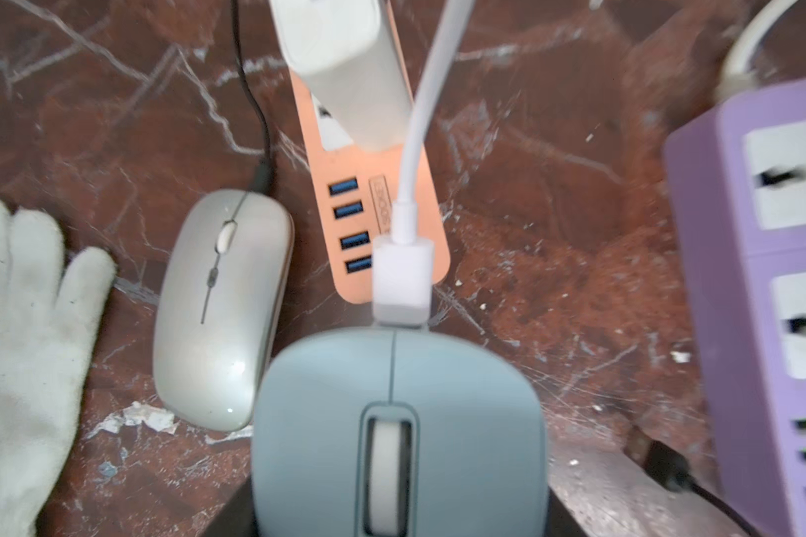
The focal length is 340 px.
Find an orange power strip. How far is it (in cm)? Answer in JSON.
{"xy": [355, 178], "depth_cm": 14.1}
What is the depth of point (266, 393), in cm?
6.4
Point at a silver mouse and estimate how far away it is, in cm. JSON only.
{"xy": [226, 277], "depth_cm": 15.2}
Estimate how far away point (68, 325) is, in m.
0.181
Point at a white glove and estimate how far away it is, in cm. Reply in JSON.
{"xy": [10, 327], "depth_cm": 18.7}
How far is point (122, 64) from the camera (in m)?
0.191
